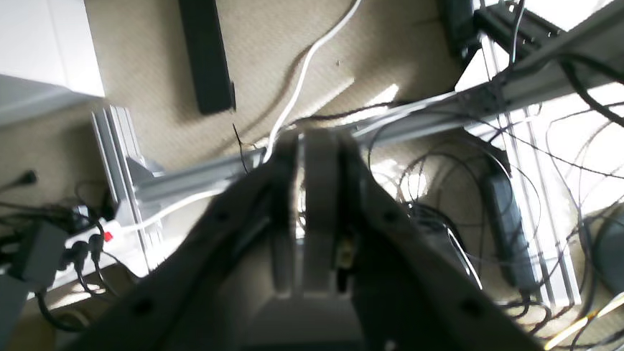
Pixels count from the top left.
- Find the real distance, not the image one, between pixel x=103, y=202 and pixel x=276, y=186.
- 96.1 cm
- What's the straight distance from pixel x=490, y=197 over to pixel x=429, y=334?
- 73.7 cm
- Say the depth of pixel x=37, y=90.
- 80.4 cm
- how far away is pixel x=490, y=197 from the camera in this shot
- 73.0 cm
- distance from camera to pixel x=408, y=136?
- 73.5 cm
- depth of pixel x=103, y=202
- 92.4 cm
